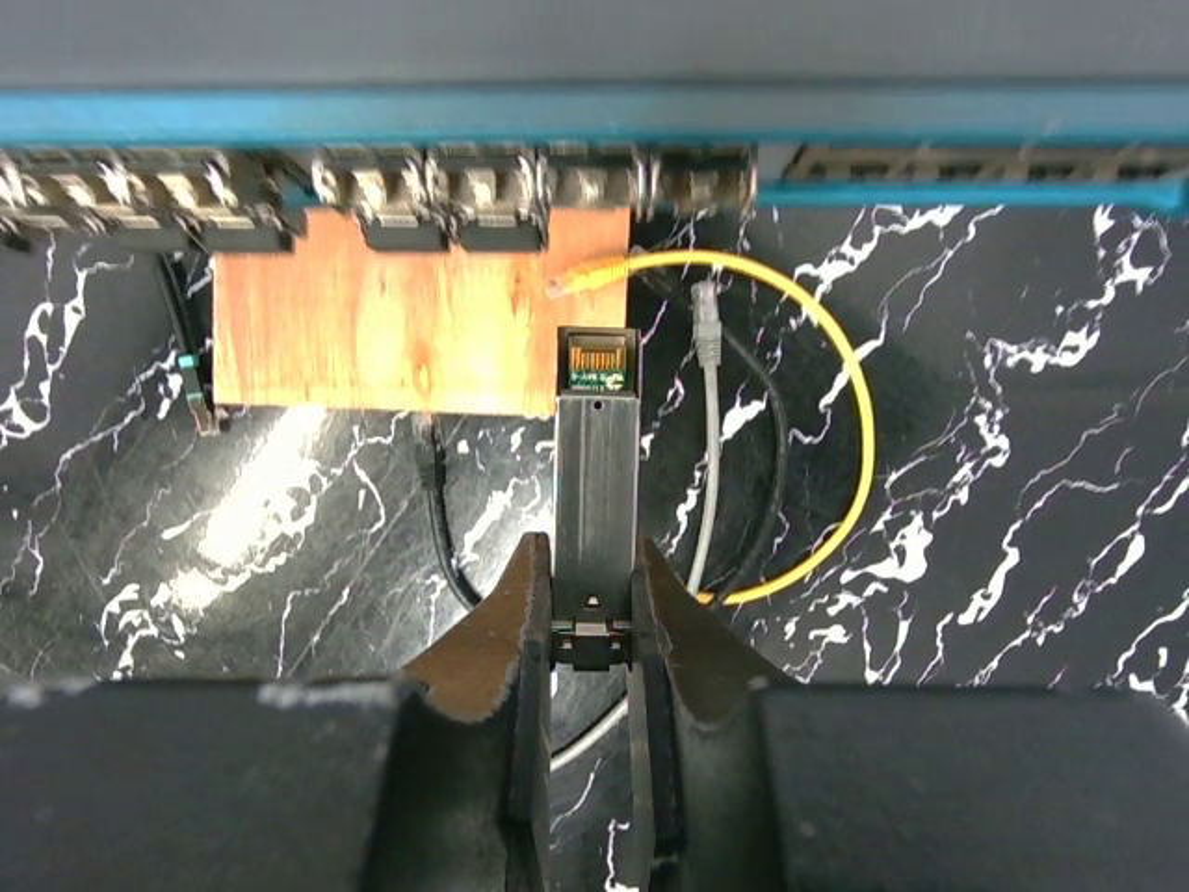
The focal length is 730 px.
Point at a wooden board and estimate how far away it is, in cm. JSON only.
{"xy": [337, 324], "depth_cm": 38.9}
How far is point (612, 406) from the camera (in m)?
0.12
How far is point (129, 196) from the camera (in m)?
0.10
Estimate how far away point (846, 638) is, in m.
0.42
